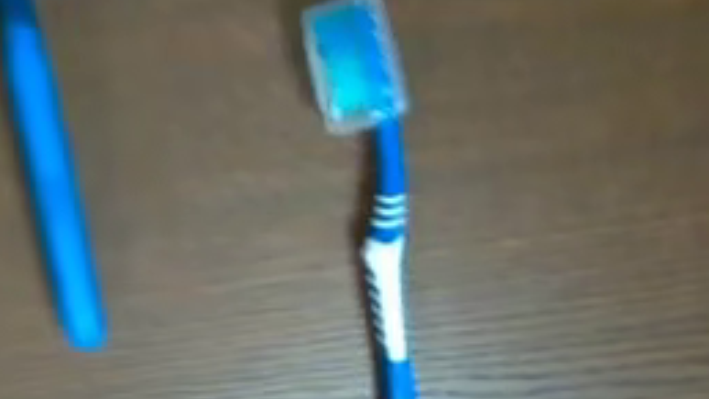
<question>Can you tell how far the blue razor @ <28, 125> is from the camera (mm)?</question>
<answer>228 mm</answer>
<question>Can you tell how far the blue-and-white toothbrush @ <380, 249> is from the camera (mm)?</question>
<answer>273 mm</answer>
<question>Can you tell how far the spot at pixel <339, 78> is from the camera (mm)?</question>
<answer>259 mm</answer>
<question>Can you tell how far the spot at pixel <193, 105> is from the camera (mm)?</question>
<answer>258 mm</answer>
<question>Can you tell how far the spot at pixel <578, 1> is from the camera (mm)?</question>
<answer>296 mm</answer>
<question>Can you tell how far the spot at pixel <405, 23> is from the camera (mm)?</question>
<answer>278 mm</answer>
